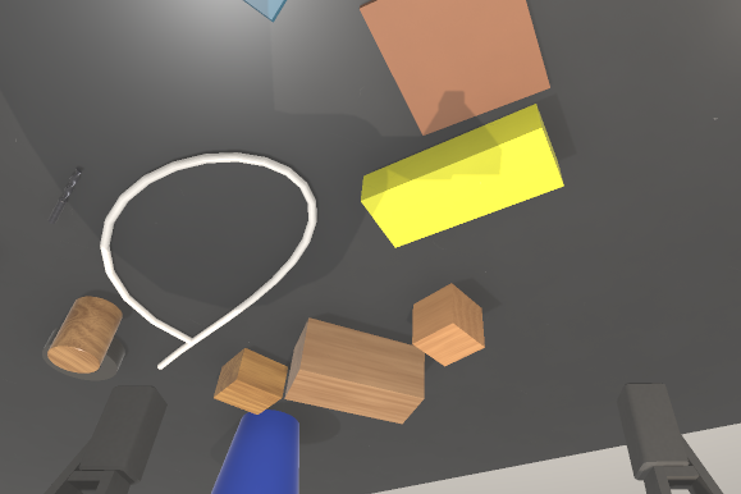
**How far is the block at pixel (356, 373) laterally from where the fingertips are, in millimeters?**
62 millimeters left

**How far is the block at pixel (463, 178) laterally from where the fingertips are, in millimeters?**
24 millimeters right

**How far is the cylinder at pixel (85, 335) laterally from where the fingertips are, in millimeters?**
264 millimeters left

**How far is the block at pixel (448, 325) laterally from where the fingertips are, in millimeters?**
14 millimeters right

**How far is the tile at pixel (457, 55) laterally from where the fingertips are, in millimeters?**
19 millimeters right

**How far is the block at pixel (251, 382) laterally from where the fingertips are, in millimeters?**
160 millimeters left

